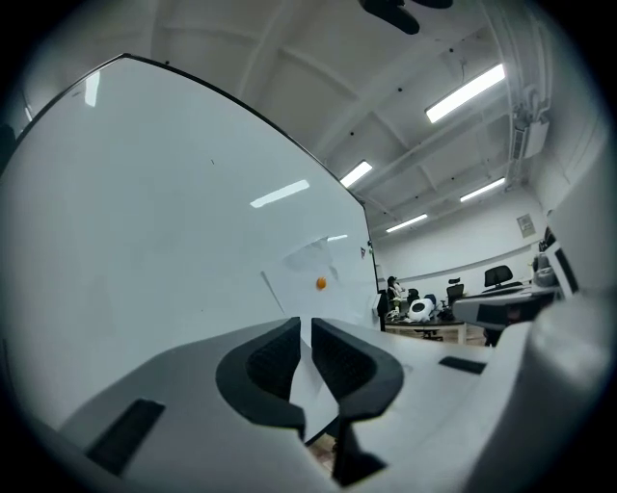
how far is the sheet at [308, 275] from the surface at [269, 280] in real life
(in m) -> 0.111 meters
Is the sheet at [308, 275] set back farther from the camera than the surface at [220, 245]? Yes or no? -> Yes
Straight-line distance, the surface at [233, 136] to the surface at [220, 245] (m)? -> 0.262 meters
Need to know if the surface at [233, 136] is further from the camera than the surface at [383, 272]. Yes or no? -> No
